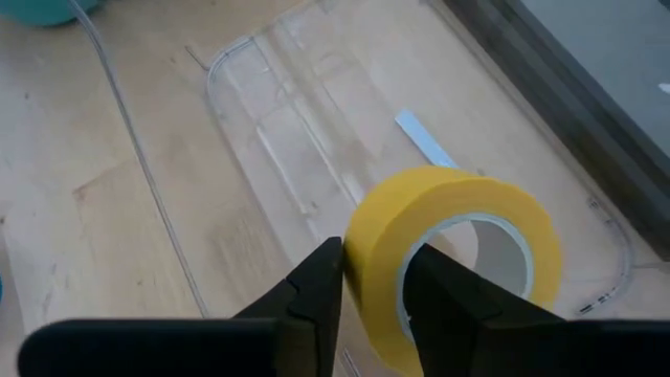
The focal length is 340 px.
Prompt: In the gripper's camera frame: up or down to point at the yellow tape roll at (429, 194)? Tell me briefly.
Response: Shift up.

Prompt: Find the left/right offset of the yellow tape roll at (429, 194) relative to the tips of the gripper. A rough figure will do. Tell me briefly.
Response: It comes to 13 mm to the right.

